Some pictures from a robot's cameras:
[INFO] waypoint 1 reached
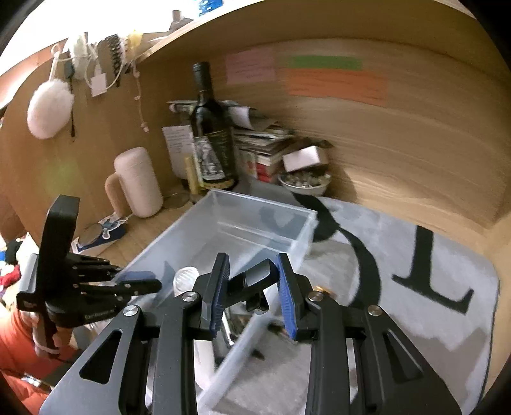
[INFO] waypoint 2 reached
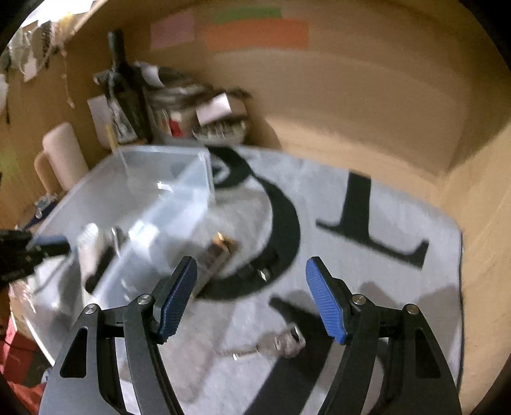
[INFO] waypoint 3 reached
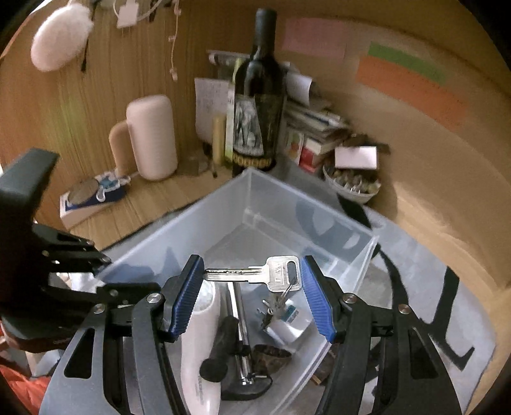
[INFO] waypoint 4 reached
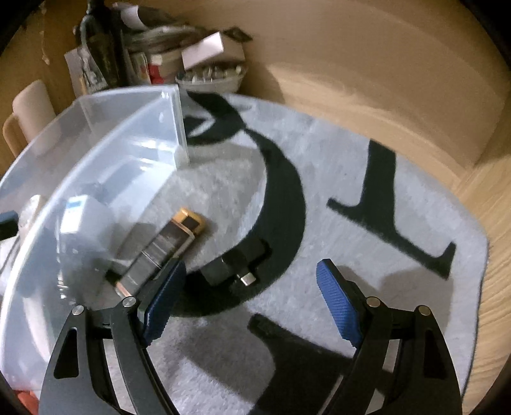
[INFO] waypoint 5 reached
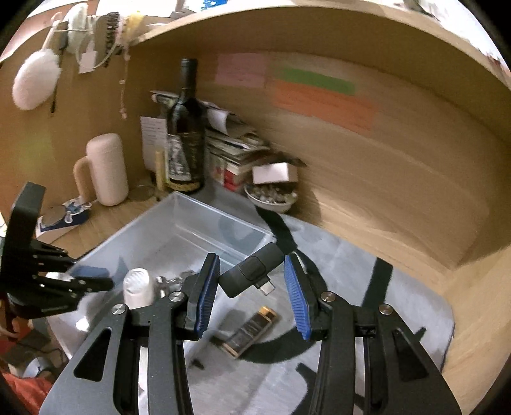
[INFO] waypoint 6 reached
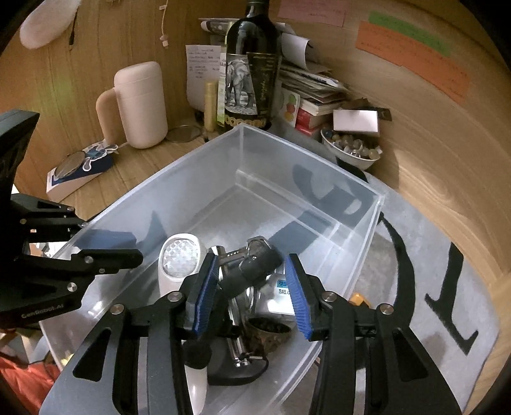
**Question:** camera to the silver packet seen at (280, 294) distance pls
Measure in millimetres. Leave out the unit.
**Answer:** 127

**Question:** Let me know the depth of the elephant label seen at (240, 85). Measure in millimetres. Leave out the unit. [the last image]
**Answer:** 217

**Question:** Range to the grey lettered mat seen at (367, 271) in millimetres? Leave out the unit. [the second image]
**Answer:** 184

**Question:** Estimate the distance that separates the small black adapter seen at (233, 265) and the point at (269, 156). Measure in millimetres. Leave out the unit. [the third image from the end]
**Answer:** 115

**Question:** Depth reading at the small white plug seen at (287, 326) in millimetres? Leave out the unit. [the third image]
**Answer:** 138

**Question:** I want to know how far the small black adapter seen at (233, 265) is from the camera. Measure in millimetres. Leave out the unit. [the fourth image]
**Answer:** 122

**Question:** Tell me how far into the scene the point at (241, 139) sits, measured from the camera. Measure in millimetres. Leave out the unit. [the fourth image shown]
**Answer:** 202

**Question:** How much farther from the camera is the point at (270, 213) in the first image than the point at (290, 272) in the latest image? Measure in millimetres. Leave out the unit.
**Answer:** 166

